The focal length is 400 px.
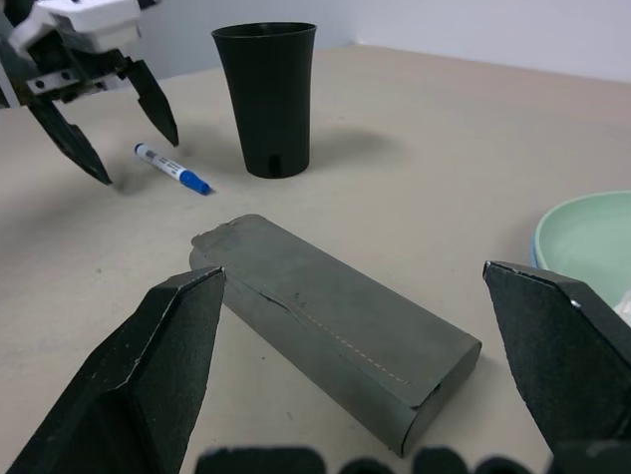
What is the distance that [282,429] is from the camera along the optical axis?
0.16 meters

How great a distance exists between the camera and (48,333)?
204 mm

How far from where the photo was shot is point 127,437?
0.06 meters

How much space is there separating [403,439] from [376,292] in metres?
0.06

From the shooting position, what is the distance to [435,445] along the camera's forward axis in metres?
0.15

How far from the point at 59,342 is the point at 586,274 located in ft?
0.94

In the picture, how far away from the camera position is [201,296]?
0.09 meters

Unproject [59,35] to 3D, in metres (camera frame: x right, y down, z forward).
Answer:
(-0.176, -0.139, 0.262)

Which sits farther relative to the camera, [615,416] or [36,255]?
[36,255]

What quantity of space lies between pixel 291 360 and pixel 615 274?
0.19 metres

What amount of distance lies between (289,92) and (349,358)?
0.720ft

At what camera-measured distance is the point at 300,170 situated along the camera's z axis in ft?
1.13

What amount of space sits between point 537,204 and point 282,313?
22.3cm

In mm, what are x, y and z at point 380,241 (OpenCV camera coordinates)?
(42, 4, 257)

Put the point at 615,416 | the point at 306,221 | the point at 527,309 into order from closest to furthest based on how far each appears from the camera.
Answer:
the point at 615,416 < the point at 527,309 < the point at 306,221

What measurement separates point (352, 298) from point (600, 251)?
16.3 centimetres

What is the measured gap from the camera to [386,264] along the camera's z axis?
0.782 ft

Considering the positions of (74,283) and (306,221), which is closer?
(74,283)

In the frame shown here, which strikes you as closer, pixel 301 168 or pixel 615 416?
pixel 615 416

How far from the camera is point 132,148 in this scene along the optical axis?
0.41 meters

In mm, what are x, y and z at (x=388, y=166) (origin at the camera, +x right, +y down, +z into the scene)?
(65, -63, 352)

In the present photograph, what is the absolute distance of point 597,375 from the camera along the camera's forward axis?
0.06 m

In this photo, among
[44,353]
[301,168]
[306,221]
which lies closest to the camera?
[44,353]
